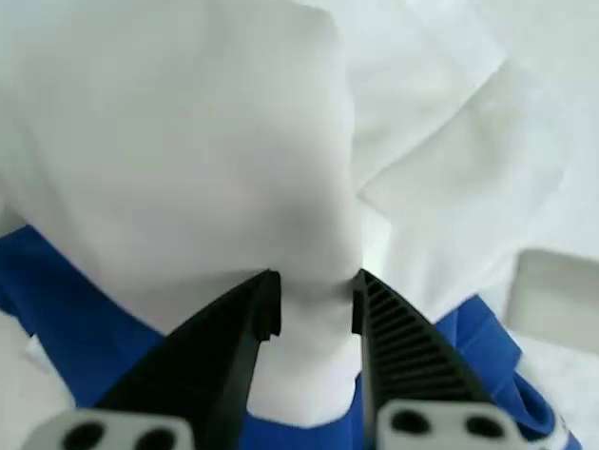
**distance from pixel column 144, row 420 to the blue shirt at column 70, row 328? Measure in cm. Round it.**
12 cm.

**which of pixel column 328, row 192 and pixel column 505, row 287 does the camera see from farther away**
Pixel column 505, row 287.

**Compute the depth of pixel column 27, row 228 in camera coordinates. Measure in cm. Round it.**
18 cm.

**How far away from the viewer does pixel column 382, row 227 sit? Measure in cm. Round it.**
18 cm.

**How far is the blue shirt at column 70, row 328 from me, looking through this camera? Measure in cm. Round it.**
17 cm.

**If you measured from the camera, would pixel column 548, row 75 or pixel column 144, row 420 be closer?**
Pixel column 144, row 420.

**how far away is pixel column 589, row 72 from the camera in this shot
Measure in cm. Round it.**
18 cm.

**Please determine how far apart pixel column 27, row 228 and pixel column 589, row 72 are. Measure in cm. Round it.**
24 cm.

